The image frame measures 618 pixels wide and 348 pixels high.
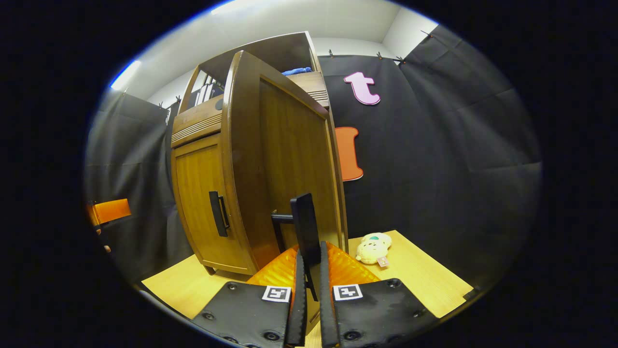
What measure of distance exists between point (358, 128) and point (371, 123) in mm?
82

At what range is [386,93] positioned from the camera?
1.874ft

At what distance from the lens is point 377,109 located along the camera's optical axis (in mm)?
612

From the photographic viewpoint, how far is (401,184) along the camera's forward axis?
668 mm

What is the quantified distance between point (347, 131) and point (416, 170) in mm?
457

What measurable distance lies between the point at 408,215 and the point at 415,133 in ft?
1.767

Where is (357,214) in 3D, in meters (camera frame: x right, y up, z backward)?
(0.265, -0.179, -0.763)

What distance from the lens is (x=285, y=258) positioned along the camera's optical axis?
10.4cm

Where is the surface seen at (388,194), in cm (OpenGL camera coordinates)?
(42.7, -5.4, -69.9)

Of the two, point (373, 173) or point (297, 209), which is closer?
point (297, 209)

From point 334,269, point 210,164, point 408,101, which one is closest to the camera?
point 334,269

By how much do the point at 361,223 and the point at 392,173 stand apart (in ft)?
1.180

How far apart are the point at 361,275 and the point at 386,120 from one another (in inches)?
31.82

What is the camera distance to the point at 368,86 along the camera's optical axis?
1.919ft

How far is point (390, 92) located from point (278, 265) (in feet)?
3.211

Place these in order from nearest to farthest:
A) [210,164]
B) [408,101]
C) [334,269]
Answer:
1. [334,269]
2. [210,164]
3. [408,101]

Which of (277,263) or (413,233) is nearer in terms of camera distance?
(277,263)

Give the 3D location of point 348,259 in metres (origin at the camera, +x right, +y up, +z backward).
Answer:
(0.031, -0.067, -0.099)

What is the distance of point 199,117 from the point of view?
0.259 m

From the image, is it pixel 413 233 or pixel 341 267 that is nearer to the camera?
pixel 341 267

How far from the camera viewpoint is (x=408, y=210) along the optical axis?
679 millimetres

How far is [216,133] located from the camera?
0.880 feet

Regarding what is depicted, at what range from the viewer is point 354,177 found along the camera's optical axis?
72.3cm
